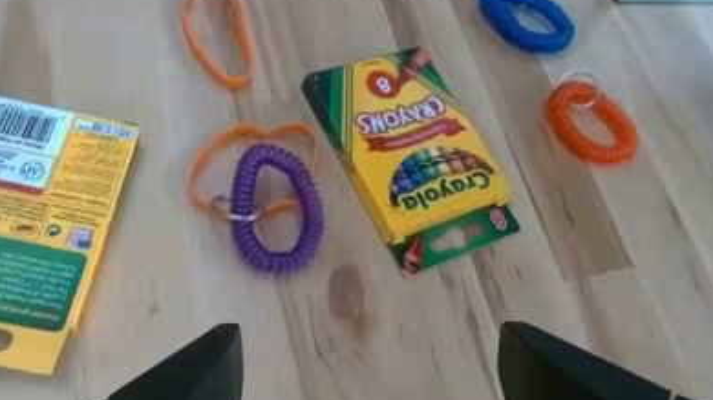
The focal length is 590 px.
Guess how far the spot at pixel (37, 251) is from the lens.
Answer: Roughly 22.7 centimetres
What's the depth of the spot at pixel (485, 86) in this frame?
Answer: Roughly 34.2 centimetres
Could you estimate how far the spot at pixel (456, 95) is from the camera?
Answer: Roughly 33.4 centimetres
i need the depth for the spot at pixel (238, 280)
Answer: Roughly 25.3 centimetres
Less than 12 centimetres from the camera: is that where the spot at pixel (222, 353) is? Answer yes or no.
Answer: Yes
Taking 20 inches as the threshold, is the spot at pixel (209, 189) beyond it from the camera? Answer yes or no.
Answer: No
